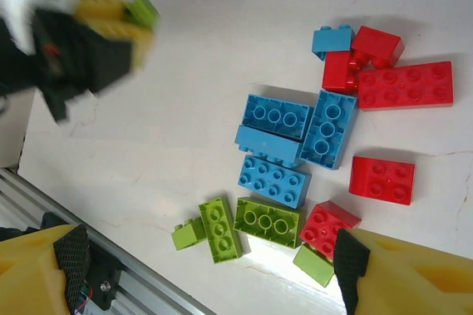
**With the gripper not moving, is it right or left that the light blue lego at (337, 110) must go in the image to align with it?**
left

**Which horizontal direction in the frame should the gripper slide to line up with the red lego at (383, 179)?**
right

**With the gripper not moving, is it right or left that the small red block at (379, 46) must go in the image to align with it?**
left

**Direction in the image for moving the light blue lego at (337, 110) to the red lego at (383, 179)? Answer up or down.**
down

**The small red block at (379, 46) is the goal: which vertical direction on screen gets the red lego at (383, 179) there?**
up

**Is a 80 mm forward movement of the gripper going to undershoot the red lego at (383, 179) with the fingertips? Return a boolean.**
true

